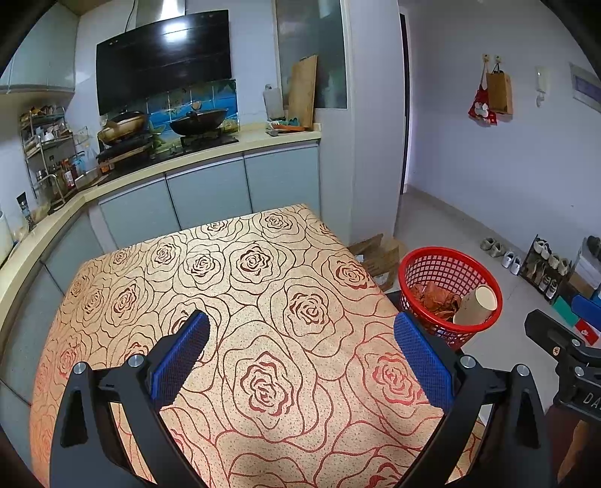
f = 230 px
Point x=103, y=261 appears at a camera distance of 16.9 in.
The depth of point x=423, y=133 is 71.7 in.
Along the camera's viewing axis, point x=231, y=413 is 7.5 in out.
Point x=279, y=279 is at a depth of 14.2 in.
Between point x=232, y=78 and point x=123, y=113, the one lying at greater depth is point x=232, y=78.
